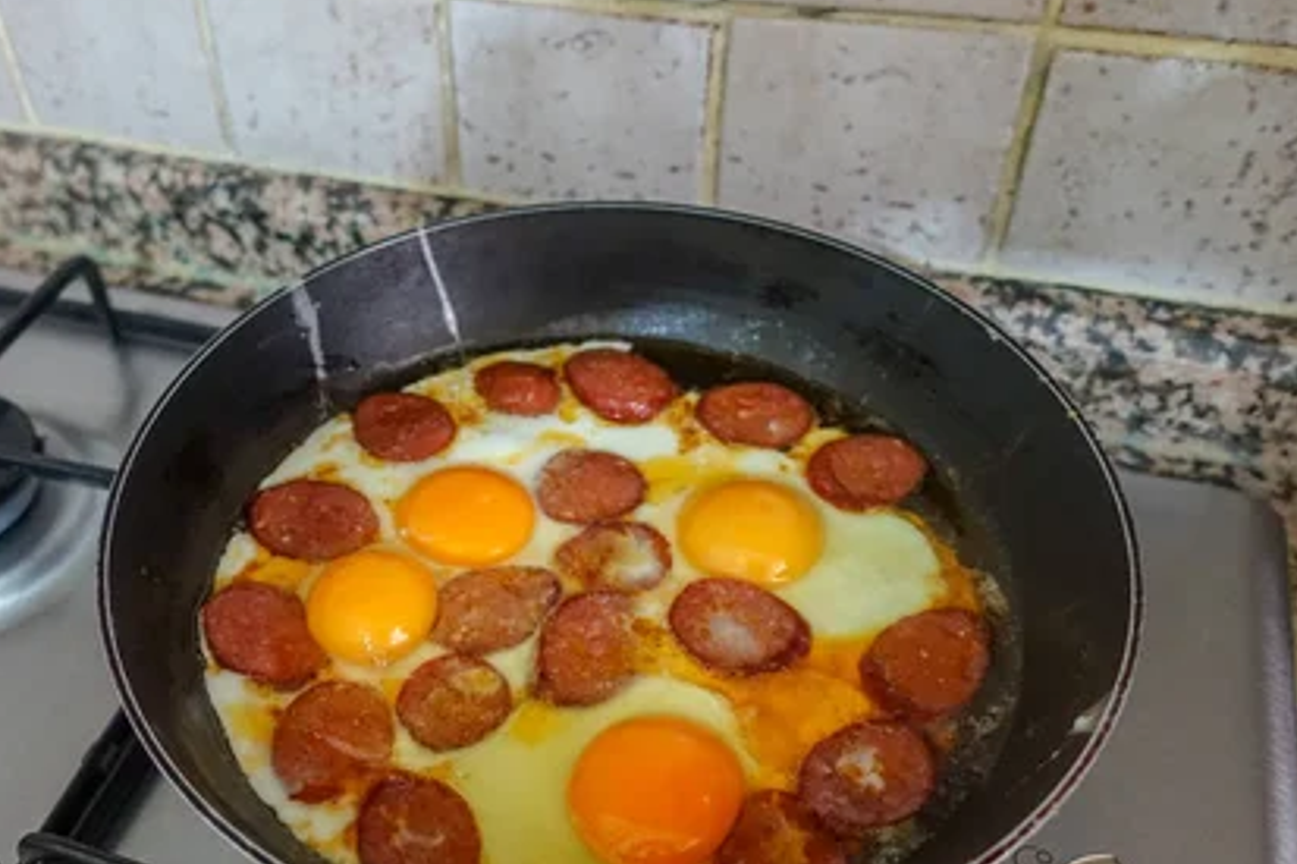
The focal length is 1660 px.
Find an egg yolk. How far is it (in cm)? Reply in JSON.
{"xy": [654, 796], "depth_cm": 44.4}
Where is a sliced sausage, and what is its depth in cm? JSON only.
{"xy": [739, 626], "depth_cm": 48.0}
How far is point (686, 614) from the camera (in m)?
0.487
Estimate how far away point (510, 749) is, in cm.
46.3
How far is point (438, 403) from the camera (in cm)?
54.4
